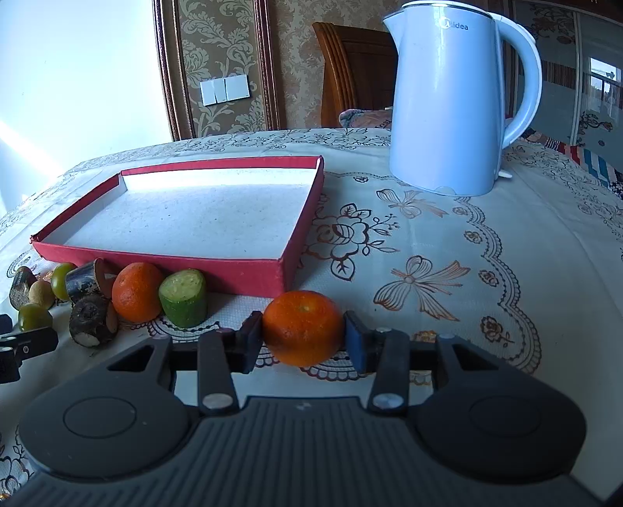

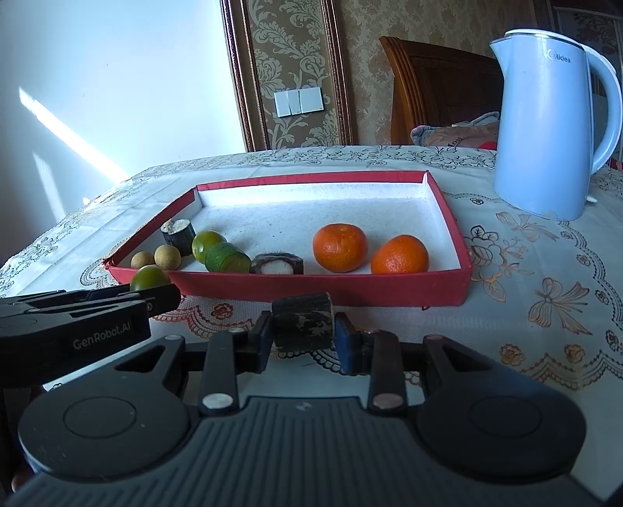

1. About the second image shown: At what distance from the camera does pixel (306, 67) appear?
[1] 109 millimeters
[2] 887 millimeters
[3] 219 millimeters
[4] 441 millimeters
[2] 887 millimeters
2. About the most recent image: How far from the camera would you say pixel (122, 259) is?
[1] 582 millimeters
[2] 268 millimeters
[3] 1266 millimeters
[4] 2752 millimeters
[2] 268 millimeters
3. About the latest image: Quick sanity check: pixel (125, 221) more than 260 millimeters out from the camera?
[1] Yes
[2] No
[1] Yes
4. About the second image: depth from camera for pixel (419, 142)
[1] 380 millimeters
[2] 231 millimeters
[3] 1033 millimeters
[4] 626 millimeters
[3] 1033 millimeters
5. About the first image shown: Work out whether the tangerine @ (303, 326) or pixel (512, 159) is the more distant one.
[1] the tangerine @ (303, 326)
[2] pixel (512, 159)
[2] pixel (512, 159)
